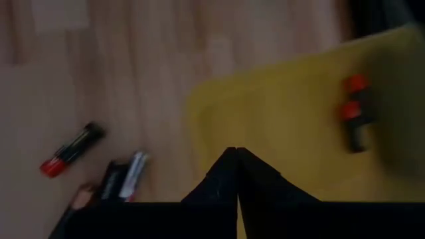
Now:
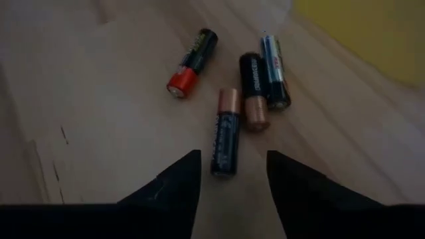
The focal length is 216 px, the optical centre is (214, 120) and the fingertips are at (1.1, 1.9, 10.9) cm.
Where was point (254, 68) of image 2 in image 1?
[109, 181]
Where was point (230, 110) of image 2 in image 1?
[75, 208]
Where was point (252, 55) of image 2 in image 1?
[118, 167]
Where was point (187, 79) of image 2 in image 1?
[56, 169]
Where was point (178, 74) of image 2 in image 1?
[49, 163]
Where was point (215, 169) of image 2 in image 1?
out of view
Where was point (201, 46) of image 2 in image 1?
[79, 143]
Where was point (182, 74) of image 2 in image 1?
[52, 164]
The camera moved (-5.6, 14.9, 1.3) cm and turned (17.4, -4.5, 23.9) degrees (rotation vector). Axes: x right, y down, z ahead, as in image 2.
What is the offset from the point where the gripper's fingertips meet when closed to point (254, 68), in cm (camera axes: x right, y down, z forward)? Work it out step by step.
In image 1: (109, 181)
Lens distortion: small
With the camera's turn undone = (109, 181) rotated by (-17.4, 4.5, -23.9) degrees = (165, 298)
Parallax in y = 298 − 68 = 230 px
Pixels from centre = 298 − 120 = 178 px
Depth = (focal length × move down − pixels from centre × move ahead) / parallax = (216 × 14.9 − 178 × 1.3) / 230 = (3218.4 − 231.4) / 230 = 2987 / 230 = 13.0 cm
Right of the camera = (x − centre x) × depth / focal length = (254 − 214) × 13.0 / 216 = 2.4 cm
Down from the camera = (y − centre y) × depth / focal length = (68 − 120) × 13.0 / 216 = -3.1 cm
Offset = (right, down, depth) − fingertips = (2.4, -3.1, 13.0) − (1.1, 1.9, 10.9) = (1.3, -5.0, 2.1) cm
Between the fingers? no
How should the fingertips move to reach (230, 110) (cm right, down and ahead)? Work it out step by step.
In image 1: (75, 208)
Lens distortion: small
With the camera's turn undone = (75, 208) rotated by (-17.4, 4.5, -23.9) degrees = (138, 351)
Parallax in y = 351 − 110 = 241 px
Pixels from centre = 351 − 120 = 231 px
Depth = (focal length × move down − pixels from centre × move ahead) / parallax = (216 × 14.9 − 231 × 1.3) / 241 = (3218.4 − 300.3) / 241 = 2918.1 / 241 = 12.1 cm
Right of the camera = (x − centre x) × depth / focal length = (230 − 214) × 12.1 / 216 = 0.9 cm
Down from the camera = (y − centre y) × depth / focal length = (110 − 120) × 12.1 / 216 = -0.6 cm
Offset = (right, down, depth) − fingertips = (0.9, -0.6, 12.1) − (1.1, 1.9, 10.9) = (-0.2, -2.5, 1.2) cm
Between the fingers? no
